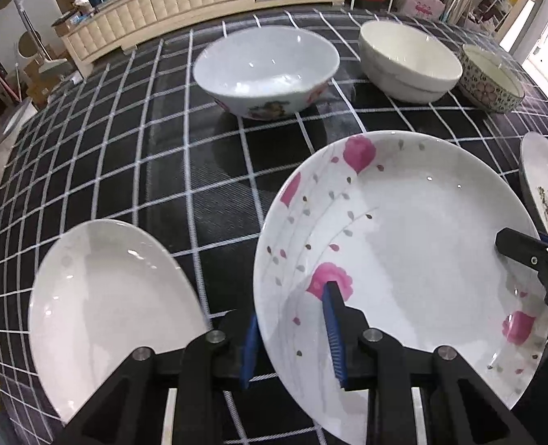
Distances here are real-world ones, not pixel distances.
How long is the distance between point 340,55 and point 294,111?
0.508ft

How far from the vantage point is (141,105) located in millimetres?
237

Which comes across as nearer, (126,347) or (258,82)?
(126,347)

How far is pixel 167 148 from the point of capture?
0.208 meters

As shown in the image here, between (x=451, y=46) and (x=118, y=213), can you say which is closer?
(x=118, y=213)

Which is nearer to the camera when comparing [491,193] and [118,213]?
[491,193]

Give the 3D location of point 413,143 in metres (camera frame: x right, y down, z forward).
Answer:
(0.092, -0.053, 0.141)

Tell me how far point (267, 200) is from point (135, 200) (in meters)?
0.116

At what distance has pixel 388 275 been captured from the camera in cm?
13.6

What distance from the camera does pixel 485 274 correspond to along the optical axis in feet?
0.409

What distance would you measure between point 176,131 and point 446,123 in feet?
0.916

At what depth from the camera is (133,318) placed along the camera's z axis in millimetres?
146

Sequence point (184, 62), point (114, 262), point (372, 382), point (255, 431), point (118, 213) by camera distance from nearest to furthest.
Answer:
point (372, 382) < point (255, 431) < point (114, 262) < point (118, 213) < point (184, 62)

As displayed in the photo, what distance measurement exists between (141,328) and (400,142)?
0.705 ft

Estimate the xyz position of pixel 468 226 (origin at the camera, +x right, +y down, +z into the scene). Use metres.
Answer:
(0.137, 0.003, 0.136)

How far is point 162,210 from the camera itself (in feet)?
0.610

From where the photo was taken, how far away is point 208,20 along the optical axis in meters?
1.111

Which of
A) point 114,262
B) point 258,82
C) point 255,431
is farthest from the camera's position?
point 258,82

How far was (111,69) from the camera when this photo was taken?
0.285 meters

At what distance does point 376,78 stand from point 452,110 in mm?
111

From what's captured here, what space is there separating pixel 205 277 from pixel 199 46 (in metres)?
0.308

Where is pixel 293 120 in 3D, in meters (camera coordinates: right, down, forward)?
(0.016, -0.092, 0.211)

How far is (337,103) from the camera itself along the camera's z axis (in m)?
0.217
